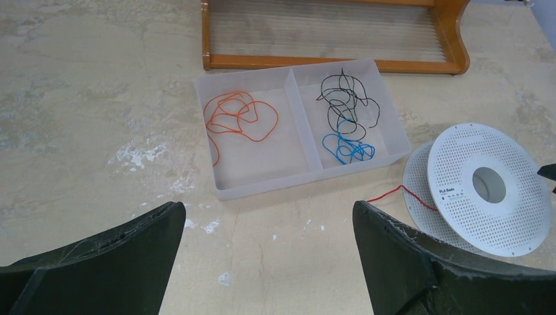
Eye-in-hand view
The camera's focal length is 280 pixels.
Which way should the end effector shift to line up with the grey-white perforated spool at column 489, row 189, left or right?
right

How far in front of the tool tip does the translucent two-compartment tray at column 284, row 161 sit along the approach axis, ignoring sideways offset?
roughly 21.0 centimetres

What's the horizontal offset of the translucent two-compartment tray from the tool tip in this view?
right 1.2 centimetres

